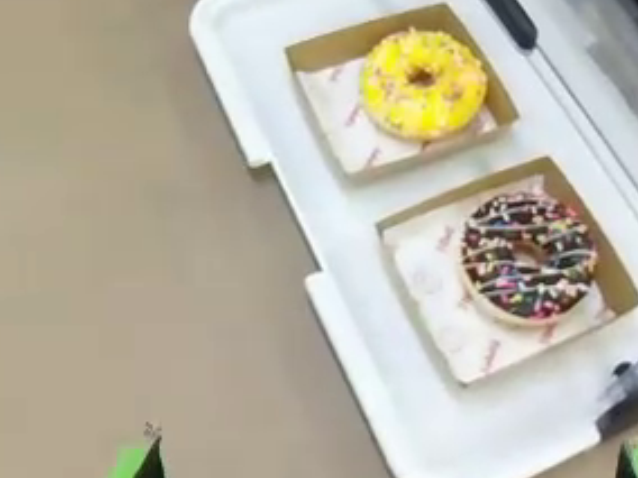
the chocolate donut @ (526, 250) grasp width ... 3.6 inches.
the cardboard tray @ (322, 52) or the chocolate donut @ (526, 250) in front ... The chocolate donut.
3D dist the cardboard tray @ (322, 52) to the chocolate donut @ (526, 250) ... 9.0 inches.
